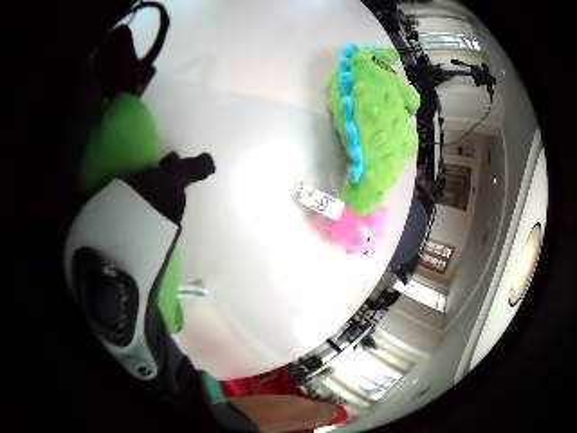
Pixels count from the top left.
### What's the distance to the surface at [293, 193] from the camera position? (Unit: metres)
0.134 metres

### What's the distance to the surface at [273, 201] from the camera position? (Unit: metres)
0.127 metres

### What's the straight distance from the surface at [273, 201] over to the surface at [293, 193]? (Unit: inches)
0.8 inches

